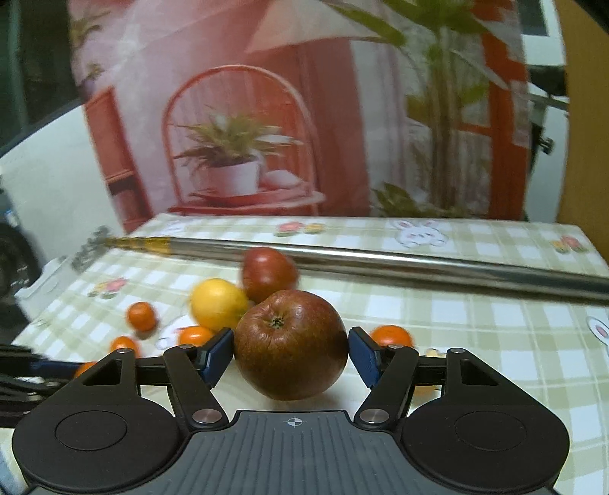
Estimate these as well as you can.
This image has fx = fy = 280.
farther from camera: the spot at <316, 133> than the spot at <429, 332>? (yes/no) Yes.
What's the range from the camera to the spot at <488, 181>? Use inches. Roughly 19.5 in.
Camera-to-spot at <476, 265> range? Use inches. Roughly 9.8 in.
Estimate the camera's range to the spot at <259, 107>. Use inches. Roughly 22.1 in.
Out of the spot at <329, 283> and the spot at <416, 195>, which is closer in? The spot at <329, 283>.
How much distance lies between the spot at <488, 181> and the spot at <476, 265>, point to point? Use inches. Roughly 15.2 in.
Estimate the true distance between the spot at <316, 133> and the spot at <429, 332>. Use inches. Roughly 19.4 in.
